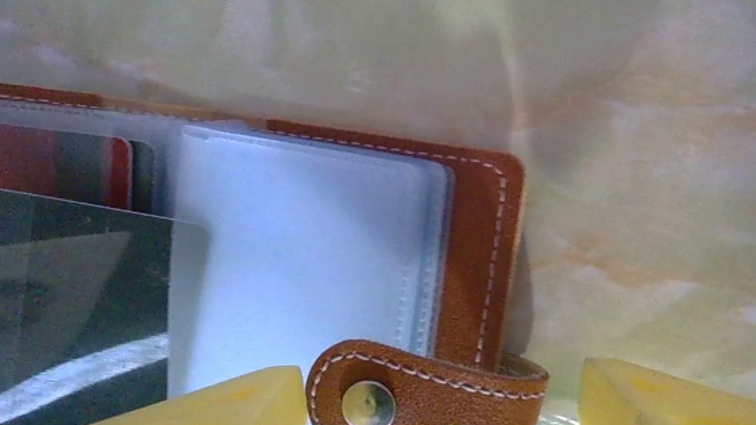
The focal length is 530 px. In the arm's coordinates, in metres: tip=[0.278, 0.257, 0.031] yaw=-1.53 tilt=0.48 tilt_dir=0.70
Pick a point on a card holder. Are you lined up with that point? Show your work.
Card holder: at (446, 201)
Where the gripper would land: (442, 387)
Offset right in the image ~ -0.001 m
Offset up in the image ~ 0.032 m
Image right, in the arm's axes = (cos(yaw), sin(yaw)) = (cos(-1.53), sin(-1.53)) = (0.041, -0.999)
Image up, in the arm's axes = (-sin(yaw), cos(yaw)) = (0.999, 0.041)
Move = offset right * image right + offset up * image up = -0.001 * (0.041, -0.999) + 0.032 * (0.999, 0.041) = (0.032, 0.002) m
New position = tip + move = (0.278, 0.257) + (0.032, 0.002) = (0.310, 0.259) m
Length of the move = sqrt(0.032**2 + 0.002**2) = 0.032 m
Lined up (within 0.02 m)? 0.032 >= 0.02, so no
